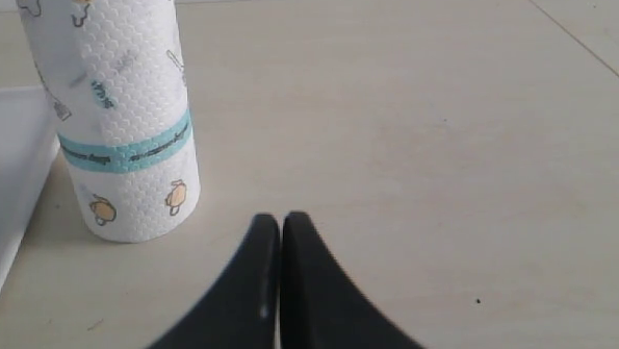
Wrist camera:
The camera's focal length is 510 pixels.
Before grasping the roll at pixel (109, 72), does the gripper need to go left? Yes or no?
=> yes
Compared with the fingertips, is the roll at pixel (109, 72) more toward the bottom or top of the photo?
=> top
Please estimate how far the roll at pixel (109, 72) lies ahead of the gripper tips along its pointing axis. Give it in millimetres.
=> 162
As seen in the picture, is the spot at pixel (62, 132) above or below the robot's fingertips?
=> above
